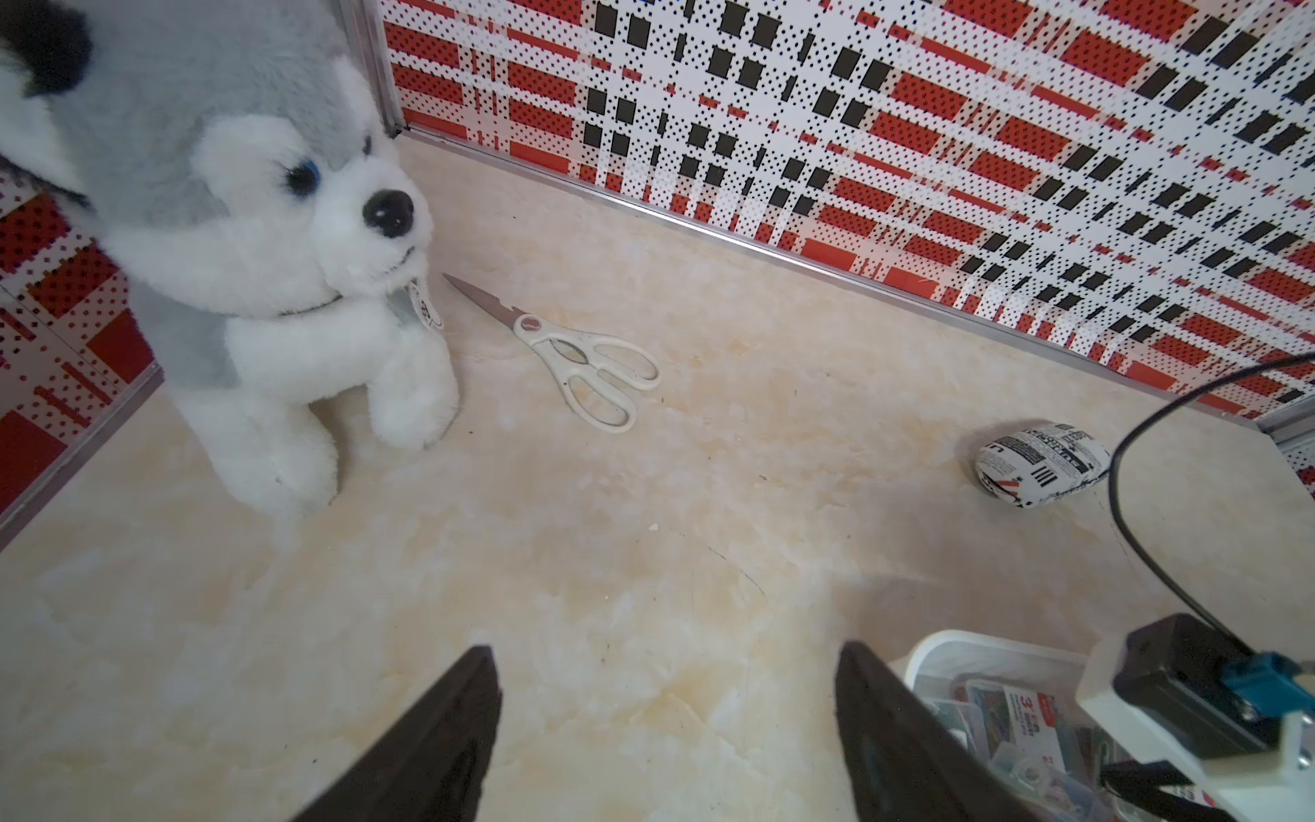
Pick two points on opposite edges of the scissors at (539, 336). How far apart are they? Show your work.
Physical size ≈ 16.1 cm
Edges: (444, 274), (607, 380)
Size in pixels = sqrt((607 - 444)^2 + (380 - 274)^2) = 194 px
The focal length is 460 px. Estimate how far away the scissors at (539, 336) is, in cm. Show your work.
Distance = focal length * physical size / size in pixels = 460 * 16.1 / 194 = 38.2 cm
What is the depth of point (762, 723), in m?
0.276
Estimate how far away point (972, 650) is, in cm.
27.6
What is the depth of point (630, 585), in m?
0.297
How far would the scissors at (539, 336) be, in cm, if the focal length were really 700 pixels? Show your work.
Distance = focal length * physical size / size in pixels = 700 * 16.1 / 194 = 58.1 cm
